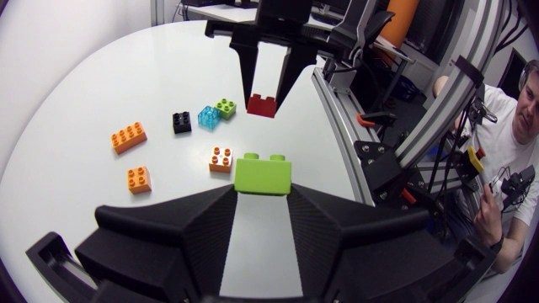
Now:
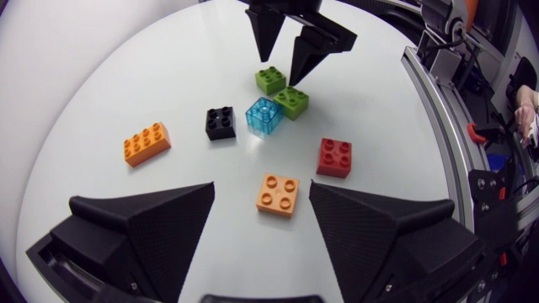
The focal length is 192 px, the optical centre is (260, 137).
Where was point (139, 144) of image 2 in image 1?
[125, 136]
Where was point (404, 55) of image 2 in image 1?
[313, 73]
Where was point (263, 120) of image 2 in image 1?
[208, 120]
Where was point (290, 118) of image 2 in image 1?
[225, 118]
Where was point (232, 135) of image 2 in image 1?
[189, 130]
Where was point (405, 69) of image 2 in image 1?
[312, 83]
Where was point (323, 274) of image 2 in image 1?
[257, 205]
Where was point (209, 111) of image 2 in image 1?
[174, 114]
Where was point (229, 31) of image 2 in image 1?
[179, 57]
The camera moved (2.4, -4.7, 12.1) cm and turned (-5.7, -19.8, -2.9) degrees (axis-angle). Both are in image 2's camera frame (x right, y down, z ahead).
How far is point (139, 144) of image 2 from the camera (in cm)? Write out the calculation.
In image 1: (125, 136)
Lens distortion: too large to triangulate
Estimated depth ~ 20.0 cm
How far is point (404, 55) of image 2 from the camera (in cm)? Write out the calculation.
In image 1: (313, 73)
Lens distortion: too large to triangulate
Estimated depth ~ 27.5 cm
